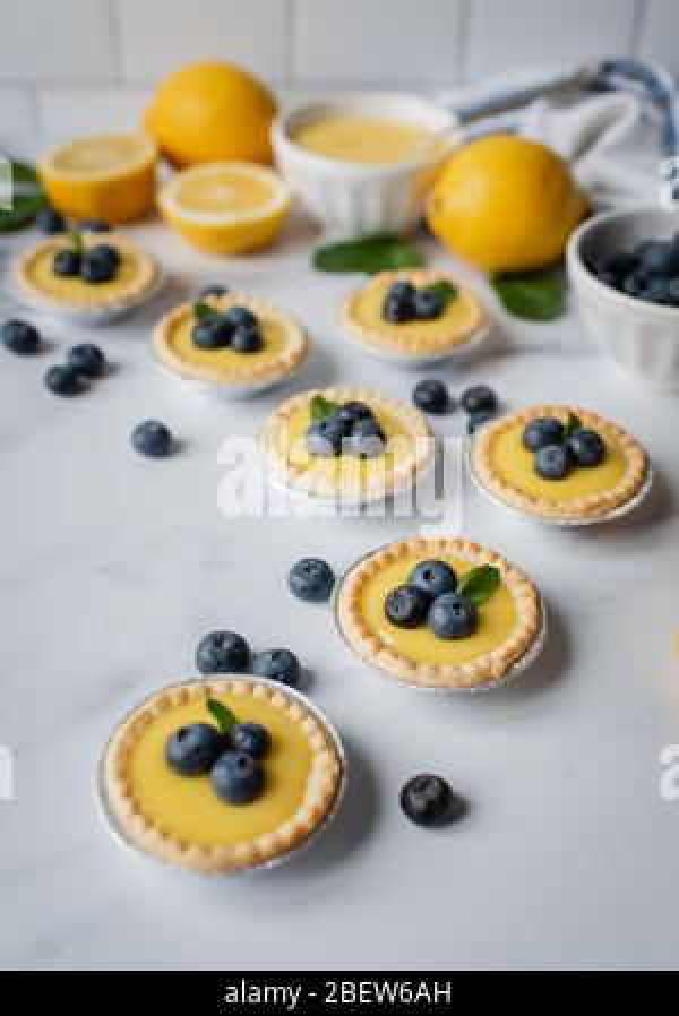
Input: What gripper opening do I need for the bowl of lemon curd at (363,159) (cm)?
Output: Probably around 9.2 centimeters.
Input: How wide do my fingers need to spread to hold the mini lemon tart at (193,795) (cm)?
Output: It's about 6.7 centimeters across.
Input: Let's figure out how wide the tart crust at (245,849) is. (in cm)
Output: I'd say 6.7 centimeters.
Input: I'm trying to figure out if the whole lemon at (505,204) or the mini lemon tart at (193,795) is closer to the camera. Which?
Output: Closer: the mini lemon tart
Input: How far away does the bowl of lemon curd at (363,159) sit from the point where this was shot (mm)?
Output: The depth is 896 millimeters.
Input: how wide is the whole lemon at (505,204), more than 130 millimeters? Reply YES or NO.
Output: NO.
